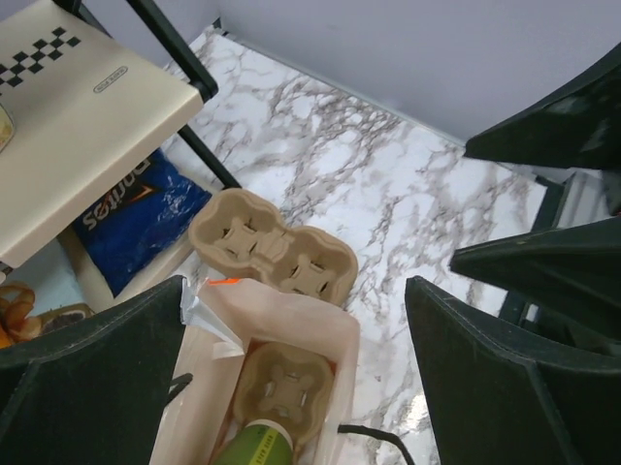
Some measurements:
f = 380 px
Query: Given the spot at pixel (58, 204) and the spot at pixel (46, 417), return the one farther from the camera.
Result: spot at pixel (58, 204)
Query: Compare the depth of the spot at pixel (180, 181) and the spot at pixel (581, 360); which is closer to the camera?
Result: spot at pixel (581, 360)
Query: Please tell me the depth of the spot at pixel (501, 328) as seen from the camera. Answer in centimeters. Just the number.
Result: 9.1
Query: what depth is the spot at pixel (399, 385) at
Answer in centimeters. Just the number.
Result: 48.7
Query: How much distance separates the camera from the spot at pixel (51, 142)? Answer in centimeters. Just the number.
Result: 34.9
